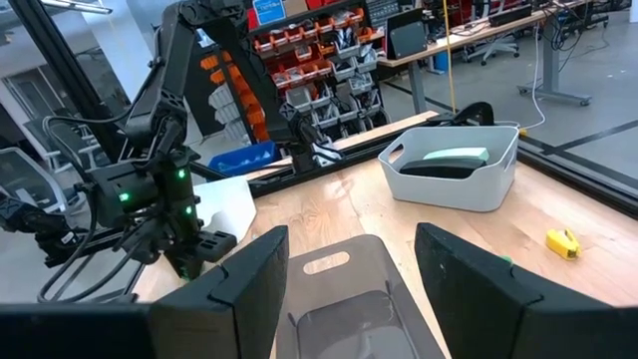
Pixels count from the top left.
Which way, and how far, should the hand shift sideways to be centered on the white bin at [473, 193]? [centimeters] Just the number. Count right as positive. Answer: +21.4
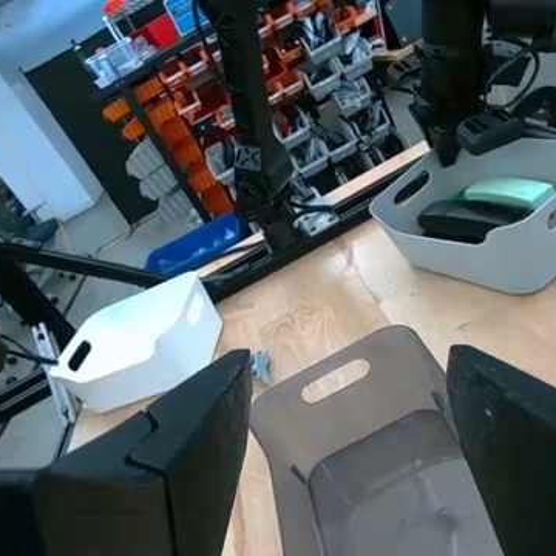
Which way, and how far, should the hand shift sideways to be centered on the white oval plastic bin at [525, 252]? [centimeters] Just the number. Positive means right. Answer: +18.3
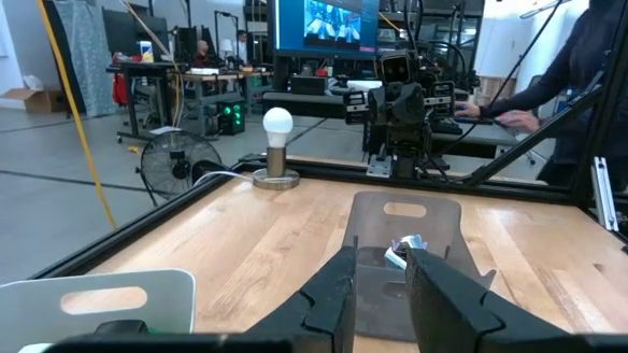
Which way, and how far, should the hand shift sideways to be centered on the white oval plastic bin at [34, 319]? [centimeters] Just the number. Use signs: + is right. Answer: -23.7
